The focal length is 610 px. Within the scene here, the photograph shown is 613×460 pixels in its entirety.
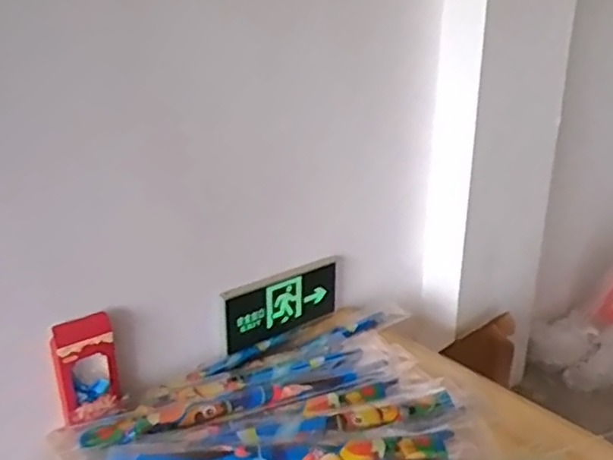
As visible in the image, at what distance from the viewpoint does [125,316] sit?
1317mm

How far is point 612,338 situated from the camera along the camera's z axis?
245.5 centimetres

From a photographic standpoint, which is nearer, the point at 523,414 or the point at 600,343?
the point at 523,414

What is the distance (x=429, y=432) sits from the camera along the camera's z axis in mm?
1126

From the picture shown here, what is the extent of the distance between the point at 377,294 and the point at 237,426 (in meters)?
1.016

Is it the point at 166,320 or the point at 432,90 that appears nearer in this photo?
the point at 166,320

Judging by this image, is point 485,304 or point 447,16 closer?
point 447,16

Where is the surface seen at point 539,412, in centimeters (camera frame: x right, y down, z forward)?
(48.3, 37.9, 126.1)

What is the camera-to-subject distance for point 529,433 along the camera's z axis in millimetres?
1185

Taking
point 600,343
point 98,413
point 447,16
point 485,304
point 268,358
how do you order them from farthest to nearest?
point 600,343 > point 485,304 > point 447,16 > point 268,358 > point 98,413

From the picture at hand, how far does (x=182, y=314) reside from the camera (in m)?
1.484

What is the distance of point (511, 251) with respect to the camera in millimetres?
2187

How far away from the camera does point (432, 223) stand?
2161 mm

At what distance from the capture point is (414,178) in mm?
2149

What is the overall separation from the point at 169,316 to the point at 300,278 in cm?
37.8

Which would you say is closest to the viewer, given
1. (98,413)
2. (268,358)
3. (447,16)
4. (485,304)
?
(98,413)

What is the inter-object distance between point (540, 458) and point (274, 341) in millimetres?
678

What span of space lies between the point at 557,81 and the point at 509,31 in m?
0.405

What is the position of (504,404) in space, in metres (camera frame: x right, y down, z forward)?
(0.416, 0.368, 1.276)

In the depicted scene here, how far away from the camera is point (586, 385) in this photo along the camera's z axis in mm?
2478

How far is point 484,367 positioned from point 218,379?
97.8 cm

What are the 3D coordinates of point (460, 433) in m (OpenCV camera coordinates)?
(0.290, 0.381, 1.139)

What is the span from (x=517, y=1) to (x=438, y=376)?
48.03 inches
